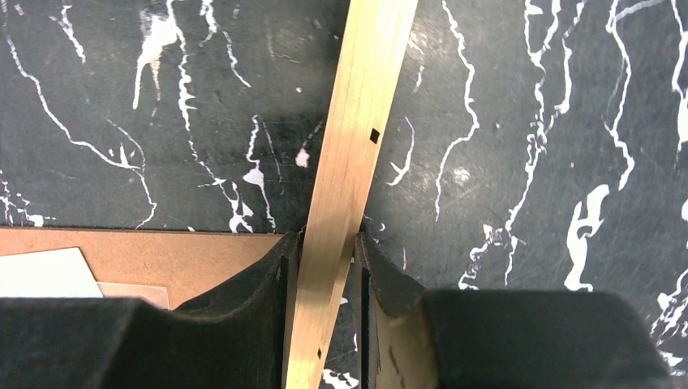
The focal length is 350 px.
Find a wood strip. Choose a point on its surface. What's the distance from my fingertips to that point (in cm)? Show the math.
Where the fingertips would meet: at (326, 239), depth: about 14.9 cm
Wood strip: at (380, 18), depth: about 10.6 cm
Forward = object depth - fingertip depth = 10.6 - 14.9 = -4.3 cm
Right of the fingertips: about 1.9 cm
Down from the fingertips: about -7.2 cm
Distance = sqrt(forward^2 + right^2 + down^2) = sqrt((-4.3)^2 + 1.9^2 + (-7.2)^2) = 8.6 cm
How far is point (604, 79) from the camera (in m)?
0.126
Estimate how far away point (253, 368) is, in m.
0.067
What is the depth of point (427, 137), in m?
0.135
